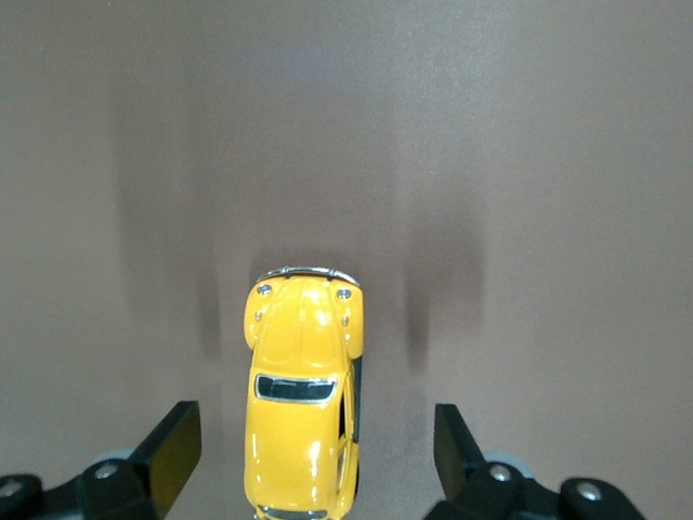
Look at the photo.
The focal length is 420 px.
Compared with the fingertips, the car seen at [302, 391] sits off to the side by 6 millimeters left.
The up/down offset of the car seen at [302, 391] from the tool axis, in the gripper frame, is 13 millimeters up.
